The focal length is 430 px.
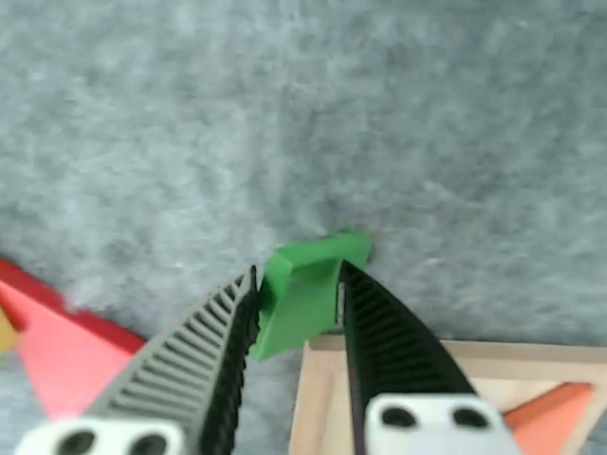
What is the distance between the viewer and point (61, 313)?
13.9cm

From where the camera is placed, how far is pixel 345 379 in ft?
0.539

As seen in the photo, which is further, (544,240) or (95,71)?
(544,240)

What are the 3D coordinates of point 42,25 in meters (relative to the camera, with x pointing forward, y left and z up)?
(0.110, 0.067, 0.053)

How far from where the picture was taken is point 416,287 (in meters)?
0.151

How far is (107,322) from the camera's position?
5.85 inches

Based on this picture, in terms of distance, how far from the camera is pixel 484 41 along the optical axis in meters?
0.117

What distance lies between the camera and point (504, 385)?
17.2 cm

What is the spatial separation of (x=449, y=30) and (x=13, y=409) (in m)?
0.203

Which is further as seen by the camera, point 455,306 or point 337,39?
point 455,306

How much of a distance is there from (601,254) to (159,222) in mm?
150

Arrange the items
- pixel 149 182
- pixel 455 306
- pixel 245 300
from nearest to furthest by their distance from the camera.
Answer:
pixel 245 300
pixel 149 182
pixel 455 306

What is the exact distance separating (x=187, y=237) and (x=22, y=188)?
0.050 meters

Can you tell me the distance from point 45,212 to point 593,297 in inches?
7.43

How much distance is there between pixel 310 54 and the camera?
11.6 cm

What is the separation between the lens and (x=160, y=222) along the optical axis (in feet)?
0.446

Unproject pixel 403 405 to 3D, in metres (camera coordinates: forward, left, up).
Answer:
(0.075, -0.018, -0.031)
